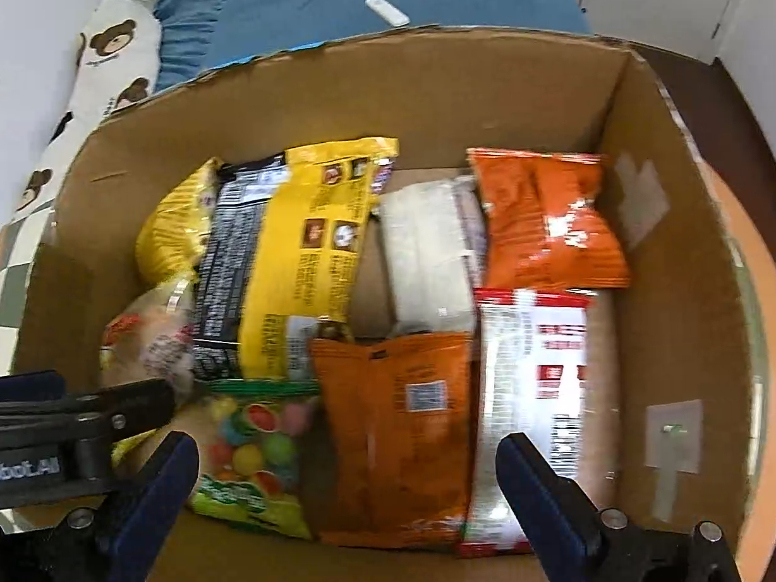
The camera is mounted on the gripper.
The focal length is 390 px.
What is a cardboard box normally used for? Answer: Storing or shipping things
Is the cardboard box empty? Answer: No, it has several packets in it.
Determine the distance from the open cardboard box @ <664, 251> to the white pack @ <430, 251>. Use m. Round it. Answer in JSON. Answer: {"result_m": 0.12}
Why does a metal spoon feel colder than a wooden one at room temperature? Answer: Metal conducts heat away from your hand faster than wood does.
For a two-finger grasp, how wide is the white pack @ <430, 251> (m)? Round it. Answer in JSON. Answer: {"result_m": 0.05}
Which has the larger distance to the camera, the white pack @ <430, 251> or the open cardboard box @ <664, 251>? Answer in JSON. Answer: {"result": "white pack"}
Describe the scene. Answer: An open cardboard box holds several colourful packets, including yellow, orange, white and red ones, and a clear bag of round multicoloured pieces. Dark gripper parts reach in at the lower edge. Blue fabric and a cloth printed with bear faces are visible behind the box.
